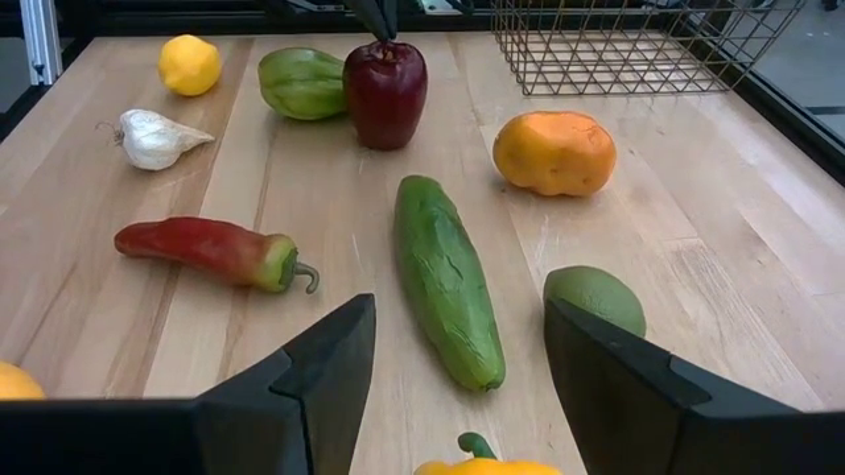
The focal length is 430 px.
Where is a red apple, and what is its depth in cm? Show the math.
Pixel: (386, 74)
Edges: (346, 95), (425, 95)
Span in the image = 425 - 346 = 79 px
Actual span ~ 6.3 cm
Distance from the camera = focal length * actual span / span in the image = 430 * 6.3 / 79 = 34.3 cm
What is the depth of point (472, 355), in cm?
22.3
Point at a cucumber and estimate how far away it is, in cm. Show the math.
Pixel: (439, 264)
Edges: (405, 297), (482, 272)
Span in the image = sqrt((482 - 405)**2 + (297 - 272)**2) = 81 px
Actual span ~ 4.9 cm
Distance from the camera = focal length * actual span / span in the image = 430 * 4.9 / 81 = 26.0 cm
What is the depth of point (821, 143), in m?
0.388
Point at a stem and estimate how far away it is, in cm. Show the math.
Pixel: (473, 443)
Edges: (459, 436), (494, 454)
Span in the image = sqrt((494 - 459)**2 + (454 - 436)**2) = 39 px
Actual span ~ 1.8 cm
Distance from the camera = focal length * actual span / span in the image = 430 * 1.8 / 39 = 19.8 cm
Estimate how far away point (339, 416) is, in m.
0.076
